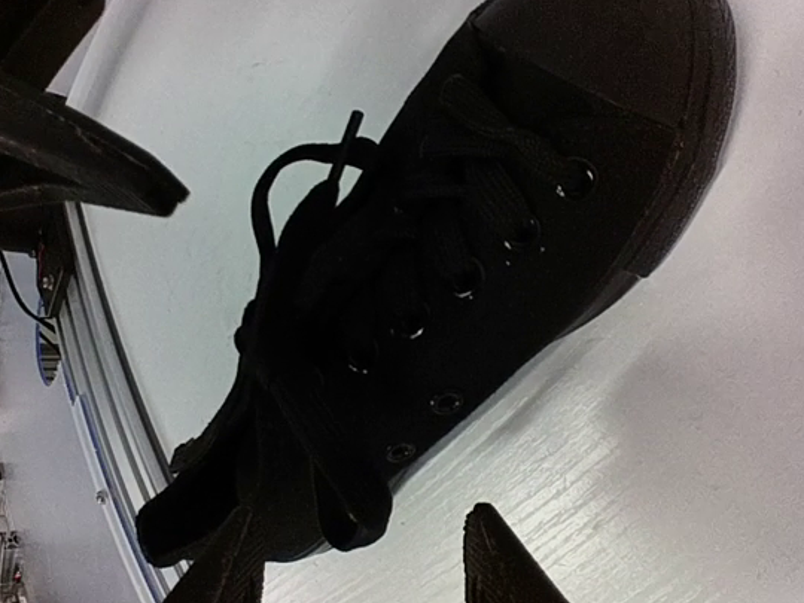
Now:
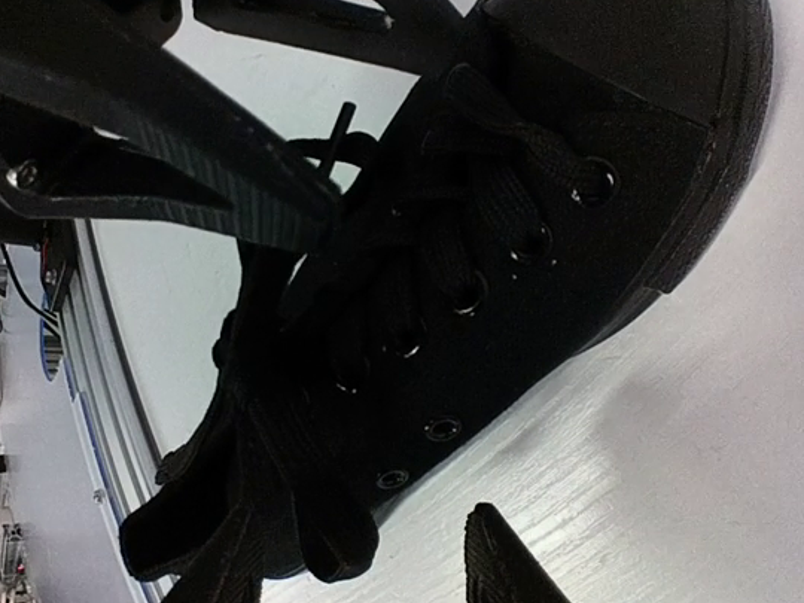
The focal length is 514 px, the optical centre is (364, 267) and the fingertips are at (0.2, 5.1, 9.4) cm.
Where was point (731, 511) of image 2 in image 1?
[711, 476]
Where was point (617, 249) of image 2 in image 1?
[597, 237]
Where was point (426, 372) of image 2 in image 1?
[431, 352]
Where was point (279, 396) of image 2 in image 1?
[294, 380]
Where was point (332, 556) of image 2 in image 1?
[351, 522]
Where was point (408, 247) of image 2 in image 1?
[411, 240]
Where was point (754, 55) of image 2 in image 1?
[717, 65]
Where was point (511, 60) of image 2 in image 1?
[500, 71]
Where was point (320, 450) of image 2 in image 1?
[335, 427]
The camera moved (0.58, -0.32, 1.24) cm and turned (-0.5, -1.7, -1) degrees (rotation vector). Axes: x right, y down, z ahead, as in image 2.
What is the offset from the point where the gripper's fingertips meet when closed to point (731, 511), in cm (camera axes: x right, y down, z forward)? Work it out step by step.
Same point in image 1: (711, 476)
Lens distortion: too large to triangulate
Depth: about 9.5 cm
Right of the camera: about 9.1 cm
Down from the camera: about 6.0 cm
From the fingertips = (right, down, depth) - fingertips = (9.1, 6.0, 9.5) - (0.2, 5.1, 9.4) = (8.9, 0.9, 0.1) cm
Is that point where the fingertips would close? no
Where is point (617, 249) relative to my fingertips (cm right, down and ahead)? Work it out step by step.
Same point in image 1: (597, 237)
Lens distortion: too large to triangulate
Depth: about 9.0 cm
Right of the camera: about 4.8 cm
Down from the camera: about -0.3 cm
From the fingertips = (right, down, depth) - fingertips = (4.8, -0.3, 9.0) - (0.2, 5.1, 9.4) = (4.6, -5.4, -0.4) cm
Is that point where the fingertips would close? no
